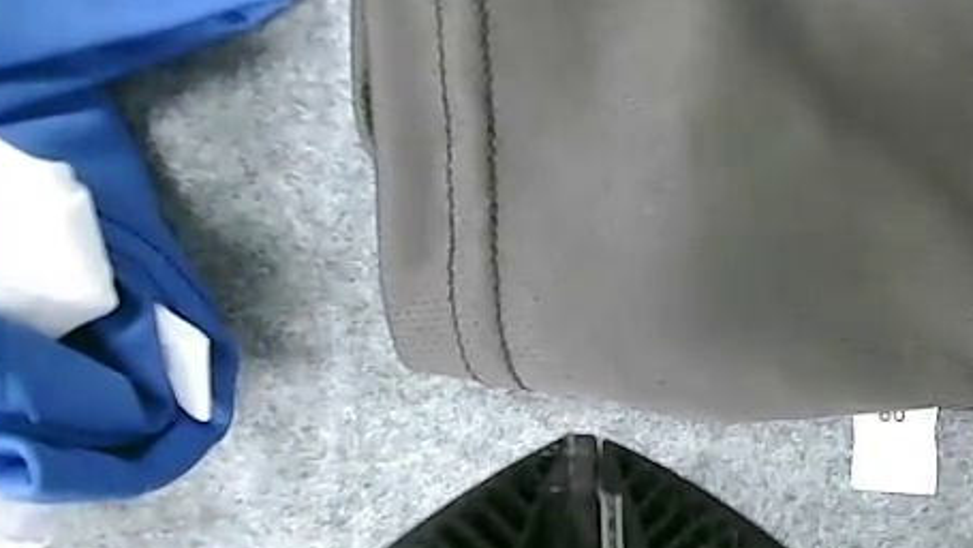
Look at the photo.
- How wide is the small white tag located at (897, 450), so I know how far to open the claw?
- 16 mm
